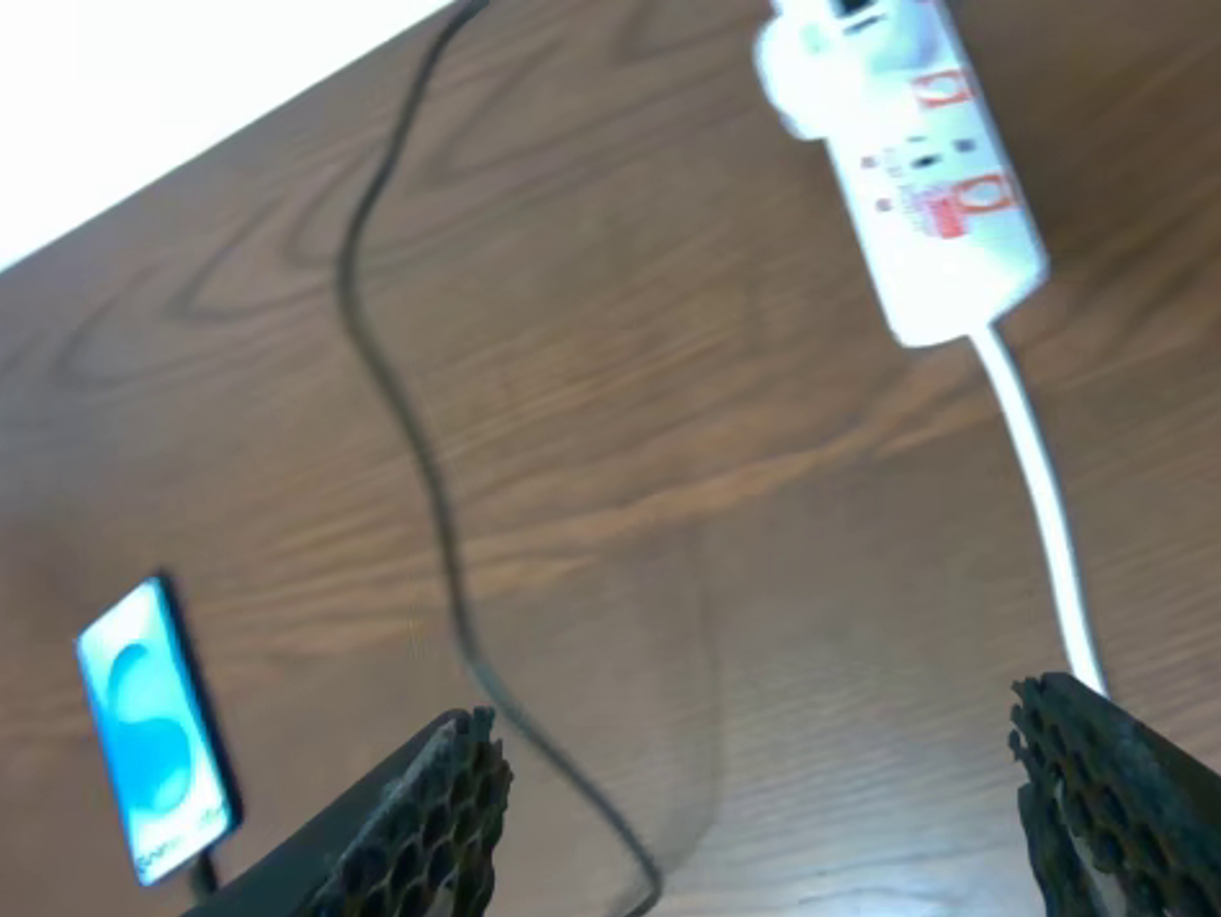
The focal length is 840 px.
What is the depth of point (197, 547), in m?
0.490
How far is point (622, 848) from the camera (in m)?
0.373
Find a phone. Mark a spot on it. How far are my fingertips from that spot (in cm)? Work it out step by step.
Where the fingertips would meet: pixel (727, 766), depth ≈ 9.5 cm
Phone: pixel (155, 725), depth ≈ 46.6 cm
Forward = object depth - fingertip depth = 46.6 - 9.5 = 37.1 cm
Right of the fingertips ≈ -32.2 cm
Down from the fingertips ≈ 11.5 cm
Total distance = sqrt(forward^2 + right^2 + down^2) = sqrt(37.1^2 + (-32.2)^2 + 11.5^2) = 50.5 cm
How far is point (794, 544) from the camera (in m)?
0.371
